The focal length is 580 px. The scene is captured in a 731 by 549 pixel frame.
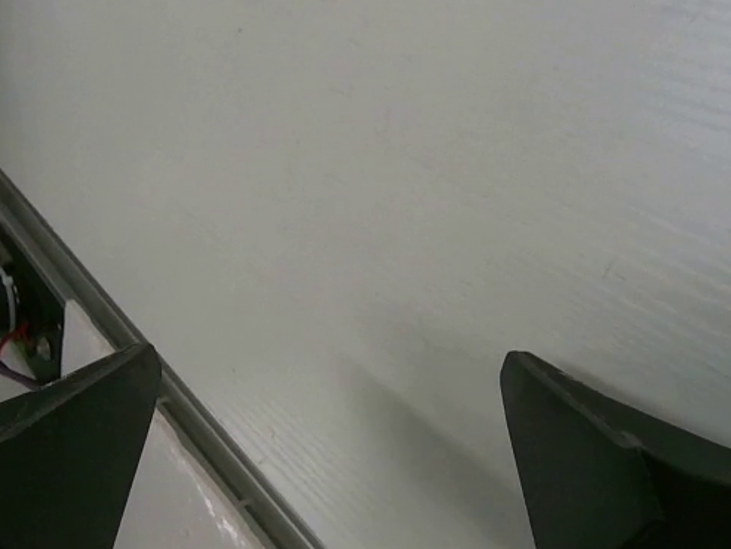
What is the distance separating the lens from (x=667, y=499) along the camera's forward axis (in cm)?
7.3

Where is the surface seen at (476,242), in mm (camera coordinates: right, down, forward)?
(34, -10, 181)

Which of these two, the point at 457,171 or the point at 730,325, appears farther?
the point at 457,171

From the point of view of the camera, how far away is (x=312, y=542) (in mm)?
255

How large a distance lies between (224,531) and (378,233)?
19.1 centimetres

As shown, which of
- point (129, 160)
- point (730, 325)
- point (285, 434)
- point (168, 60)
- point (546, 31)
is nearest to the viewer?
point (730, 325)

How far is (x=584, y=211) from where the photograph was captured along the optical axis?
0.156 m

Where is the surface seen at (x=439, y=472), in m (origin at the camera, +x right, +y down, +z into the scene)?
(0.026, 0.069, 0.199)

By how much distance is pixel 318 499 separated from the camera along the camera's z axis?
0.813ft

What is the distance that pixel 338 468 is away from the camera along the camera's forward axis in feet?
0.775

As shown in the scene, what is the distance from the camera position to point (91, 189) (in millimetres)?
386

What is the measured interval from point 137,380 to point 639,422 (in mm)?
108

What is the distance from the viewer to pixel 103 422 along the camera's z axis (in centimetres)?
11.7

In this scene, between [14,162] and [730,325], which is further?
[14,162]

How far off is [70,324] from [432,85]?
349 millimetres

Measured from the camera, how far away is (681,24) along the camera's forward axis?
0.137m

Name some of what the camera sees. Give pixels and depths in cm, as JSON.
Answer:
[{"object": "metal rail", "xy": [174, 396], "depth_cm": 33.4}]

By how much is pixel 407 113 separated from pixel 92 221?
0.279 m
